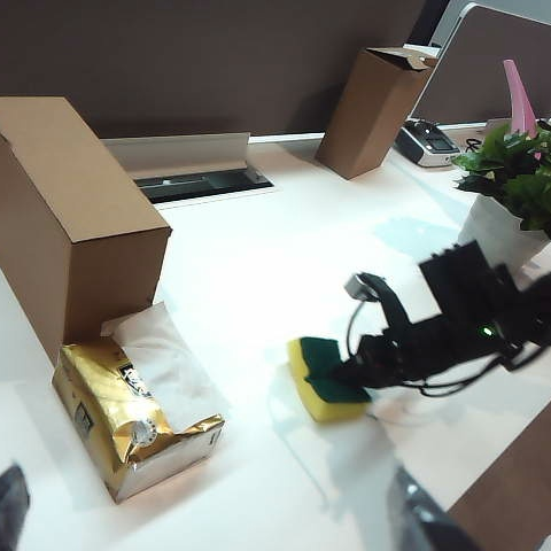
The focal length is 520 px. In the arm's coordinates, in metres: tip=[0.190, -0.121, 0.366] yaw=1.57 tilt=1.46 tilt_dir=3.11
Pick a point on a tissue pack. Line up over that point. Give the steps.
Tissue pack: at (138, 418)
Where the gripper would land: below the image
Gap right in the image ~ -0.020 m
Gap up in the image ~ 0.229 m
Image right, in the arm's axes = (cos(yaw), sin(yaw)) = (cos(1.57), sin(1.57)) = (0.001, 1.000)
Image up, in the arm's axes = (-sin(yaw), cos(yaw)) = (-1.000, 0.001)
Move = gap right * image right + gap up * image up = -0.020 * (0.001, 1.000) + 0.229 * (-1.000, 0.001) = (-0.229, -0.020) m
Goal = tip + move = (0.190, -0.121) + (-0.229, -0.020) = (-0.039, -0.141) m
Length of the move = sqrt((-0.229)**2 + (-0.020)**2) = 0.230 m
Lined up before moving (within 0.02 m)? 0.230 >= 0.02, so no
